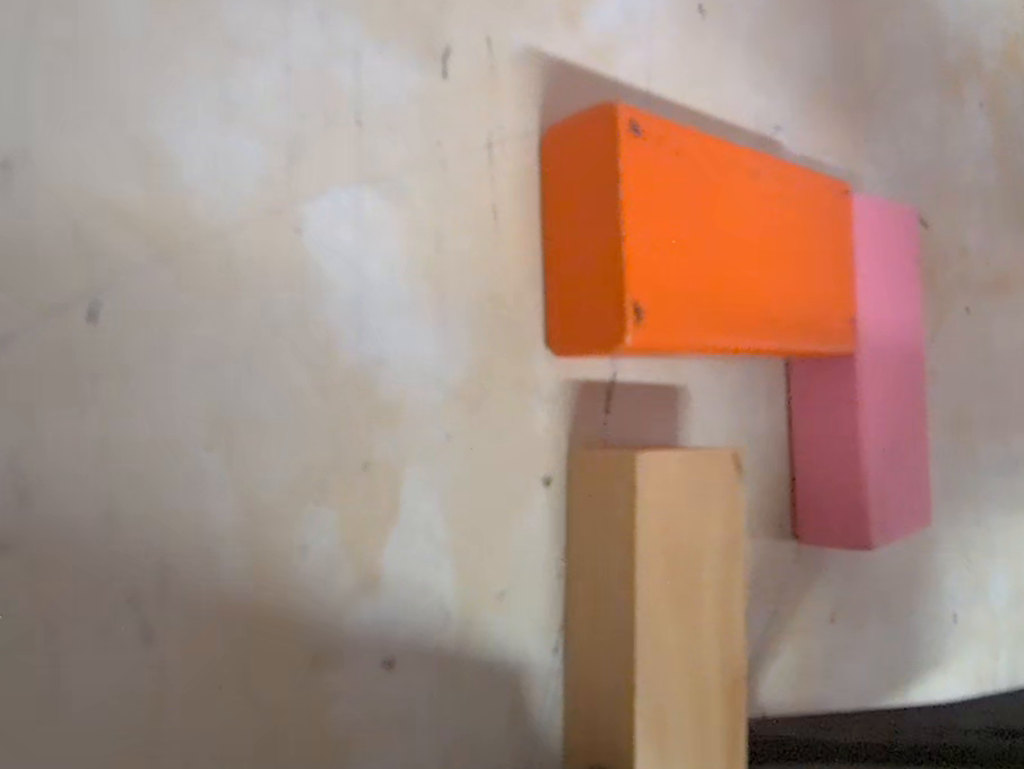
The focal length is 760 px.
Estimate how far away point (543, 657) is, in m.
0.101
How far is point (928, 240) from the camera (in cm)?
19.2
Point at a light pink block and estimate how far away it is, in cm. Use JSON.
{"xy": [862, 487], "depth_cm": 13.5}
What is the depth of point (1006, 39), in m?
0.239
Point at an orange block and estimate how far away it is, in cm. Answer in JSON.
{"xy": [696, 238], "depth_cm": 10.2}
